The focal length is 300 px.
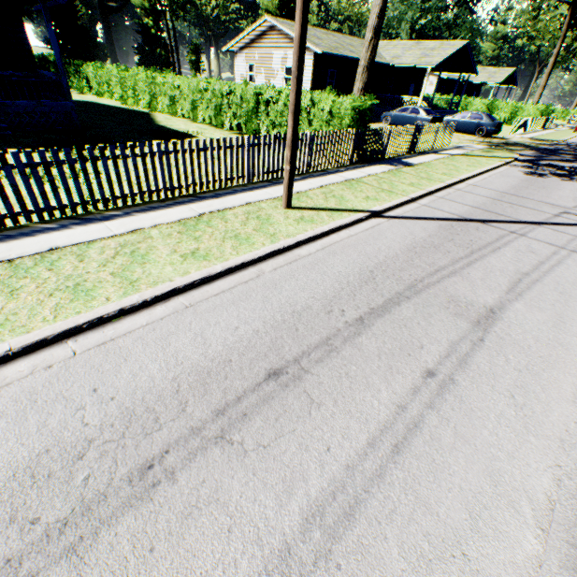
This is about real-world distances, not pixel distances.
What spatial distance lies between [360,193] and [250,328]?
20.8ft

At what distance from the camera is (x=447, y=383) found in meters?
3.34

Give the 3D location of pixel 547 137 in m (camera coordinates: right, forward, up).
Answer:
(22.42, 26.19, 13.04)

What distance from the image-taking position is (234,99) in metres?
14.6

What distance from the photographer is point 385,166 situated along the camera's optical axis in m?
11.8

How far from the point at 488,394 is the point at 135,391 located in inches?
146

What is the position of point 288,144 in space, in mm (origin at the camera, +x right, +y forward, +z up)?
(-4, 6303, 3040)

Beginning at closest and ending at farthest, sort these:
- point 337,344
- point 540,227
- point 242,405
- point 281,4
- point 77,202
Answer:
point 242,405 < point 337,344 < point 77,202 < point 540,227 < point 281,4

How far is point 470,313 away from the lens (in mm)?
4456

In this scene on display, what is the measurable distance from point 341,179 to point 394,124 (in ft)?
61.7

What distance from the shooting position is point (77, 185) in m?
5.80

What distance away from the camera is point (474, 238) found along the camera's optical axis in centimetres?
680

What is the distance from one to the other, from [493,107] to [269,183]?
134 feet

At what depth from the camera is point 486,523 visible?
7.49 feet

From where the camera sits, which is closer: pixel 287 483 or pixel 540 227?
pixel 287 483

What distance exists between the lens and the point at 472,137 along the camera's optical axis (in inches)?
899

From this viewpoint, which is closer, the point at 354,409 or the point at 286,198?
the point at 354,409

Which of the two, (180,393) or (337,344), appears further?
(337,344)

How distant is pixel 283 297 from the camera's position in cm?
441

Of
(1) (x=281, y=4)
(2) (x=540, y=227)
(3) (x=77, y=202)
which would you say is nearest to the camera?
(3) (x=77, y=202)

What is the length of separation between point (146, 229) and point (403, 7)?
8738cm

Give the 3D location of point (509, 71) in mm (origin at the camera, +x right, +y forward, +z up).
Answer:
(36215, 49527, 35643)

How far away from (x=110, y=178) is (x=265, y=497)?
6.51 meters
